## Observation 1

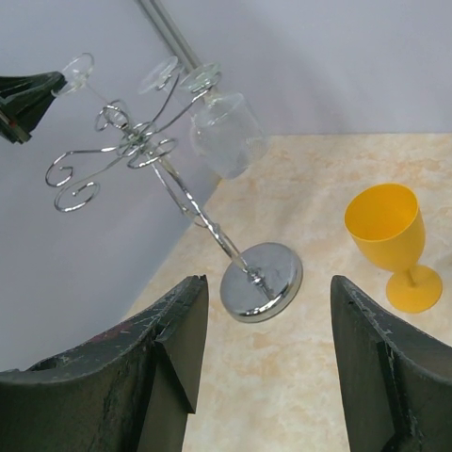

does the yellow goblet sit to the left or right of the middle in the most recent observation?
right
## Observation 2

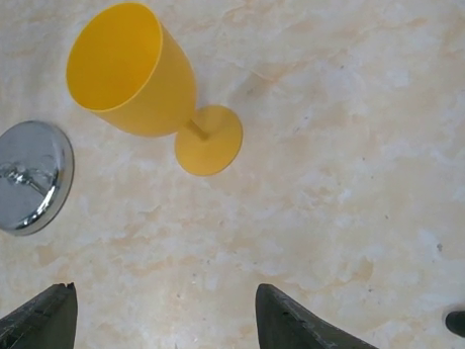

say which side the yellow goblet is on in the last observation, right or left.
left
